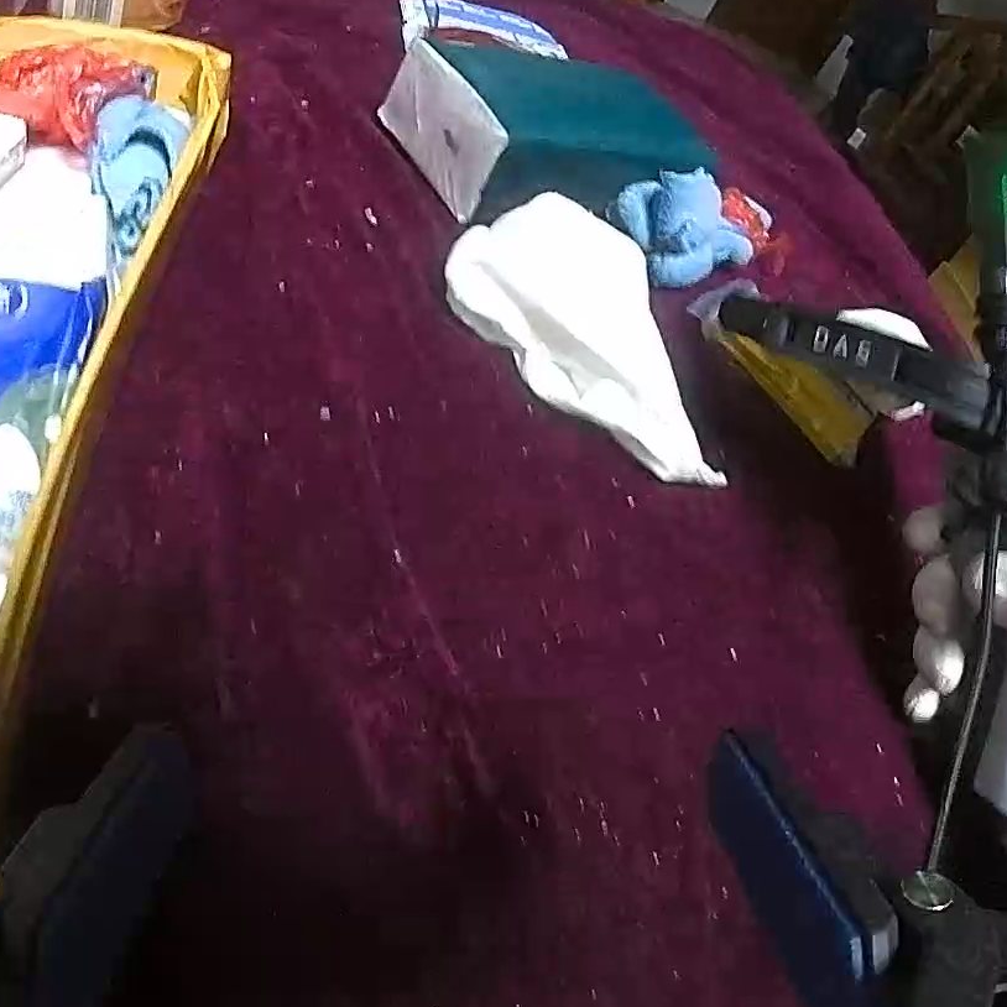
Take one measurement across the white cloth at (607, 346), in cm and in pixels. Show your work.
Real size ~ 5.0 cm
Endpoints: (549, 404), (649, 306)
Apparent size = sqrt((649 - 549)**2 + (404 - 306)**2) = 140 px
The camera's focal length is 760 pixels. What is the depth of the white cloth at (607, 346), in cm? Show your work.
Depth = focal length * real size / apparent size = 760 * 5.0 / 140 = 27.1 cm
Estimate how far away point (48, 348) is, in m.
0.160
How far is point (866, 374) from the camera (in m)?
0.208
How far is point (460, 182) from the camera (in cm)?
29.7
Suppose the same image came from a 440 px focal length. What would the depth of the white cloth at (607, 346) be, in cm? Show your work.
Depth = focal length * real size / apparent size = 440 * 5.0 / 140 = 15.7 cm
